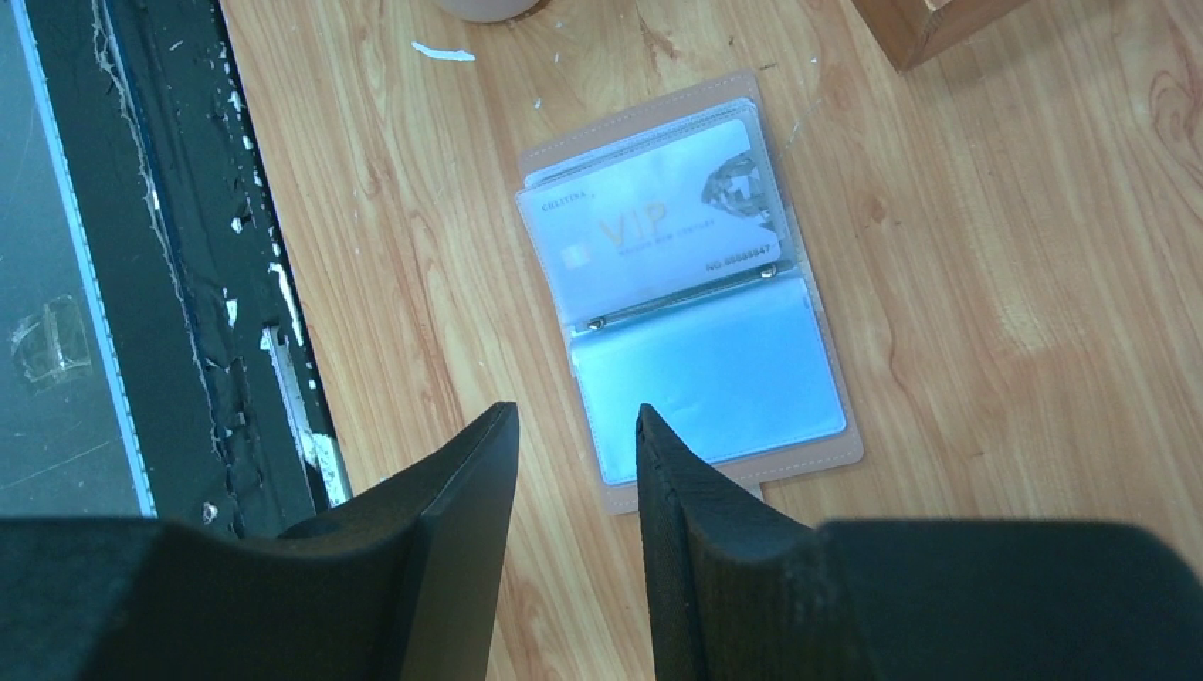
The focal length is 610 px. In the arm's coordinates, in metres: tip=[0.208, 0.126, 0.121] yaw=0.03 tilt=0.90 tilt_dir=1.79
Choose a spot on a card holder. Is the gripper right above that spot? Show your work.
Card holder: at (697, 378)
Where the gripper would land: (638, 388)
Error right in the picture ≈ 0.023 m
Error up in the picture ≈ 0.004 m
Picture right, in the arm's axes = (cos(yaw), sin(yaw)) = (cos(0.03), sin(0.03)) = (1.000, 0.030)
Picture up, in the arm's axes = (-sin(yaw), cos(yaw)) = (-0.030, 1.000)
Move = error right * picture right + error up * picture up = 0.023 * (1.000, 0.030) + 0.004 * (-0.030, 1.000) = (0.023, 0.005) m
Target = tip + move = (0.208, 0.126) + (0.023, 0.005) = (0.231, 0.131) m
Distance to move = sqrt(0.023^2 + 0.005^2) = 0.024 m
Lined up (within 0.02 m)? 0.024 >= 0.02, so no
